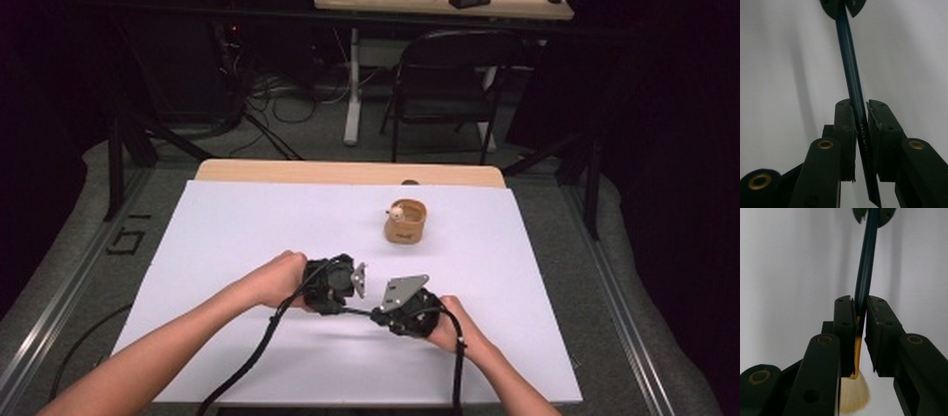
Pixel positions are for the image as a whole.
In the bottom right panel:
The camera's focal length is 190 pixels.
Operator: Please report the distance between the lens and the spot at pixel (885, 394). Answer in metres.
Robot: Close to 0.17 metres.
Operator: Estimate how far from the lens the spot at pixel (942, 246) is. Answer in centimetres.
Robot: The spot at pixel (942, 246) sits about 15 centimetres away.
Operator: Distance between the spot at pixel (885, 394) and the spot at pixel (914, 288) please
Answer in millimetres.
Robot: They're about 101 millimetres apart.
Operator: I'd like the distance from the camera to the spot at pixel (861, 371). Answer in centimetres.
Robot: 17 centimetres.
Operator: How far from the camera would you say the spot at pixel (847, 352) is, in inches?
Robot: Its depth is about 3 inches.
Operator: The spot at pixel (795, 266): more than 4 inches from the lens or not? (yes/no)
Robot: Yes
